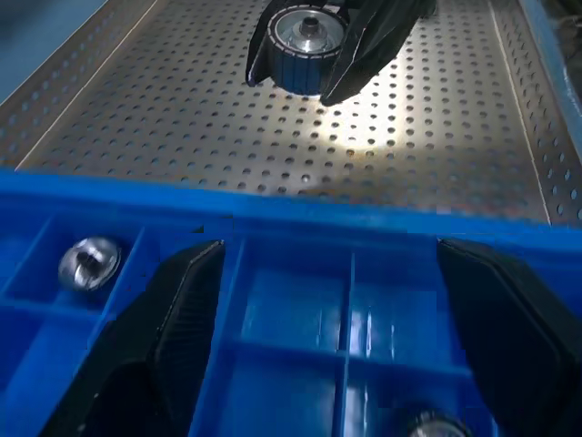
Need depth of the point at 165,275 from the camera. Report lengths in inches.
3.0 inches.

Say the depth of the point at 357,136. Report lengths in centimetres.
28.9 centimetres.

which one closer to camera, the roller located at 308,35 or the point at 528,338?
The point at 528,338.

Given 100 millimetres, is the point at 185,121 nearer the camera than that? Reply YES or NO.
NO.

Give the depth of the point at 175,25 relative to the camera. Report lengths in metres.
0.400 metres.

